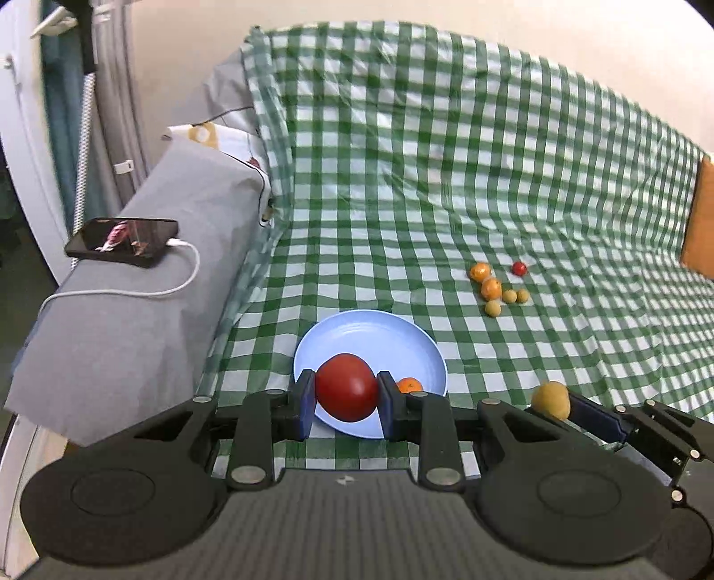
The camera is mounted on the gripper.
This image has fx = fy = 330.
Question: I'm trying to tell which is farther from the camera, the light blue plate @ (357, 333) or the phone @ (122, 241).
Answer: The light blue plate.

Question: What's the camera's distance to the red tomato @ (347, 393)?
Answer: 12.9 centimeters.

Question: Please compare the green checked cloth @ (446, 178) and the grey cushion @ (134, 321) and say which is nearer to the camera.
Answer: The grey cushion.

